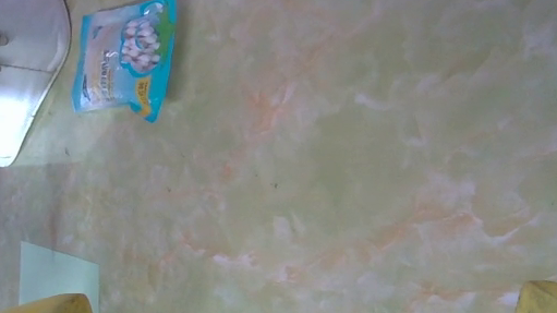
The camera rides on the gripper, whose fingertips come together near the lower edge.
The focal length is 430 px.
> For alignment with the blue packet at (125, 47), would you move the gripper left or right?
Compared with the jaws, the blue packet at (125, 47) is off to the left.
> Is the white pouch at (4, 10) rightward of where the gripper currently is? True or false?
False.
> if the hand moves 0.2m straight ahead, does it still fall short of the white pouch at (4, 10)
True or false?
True.
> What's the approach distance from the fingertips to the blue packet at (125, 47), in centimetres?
To be level with the blue packet at (125, 47), the gripper must still advance 25.5cm.
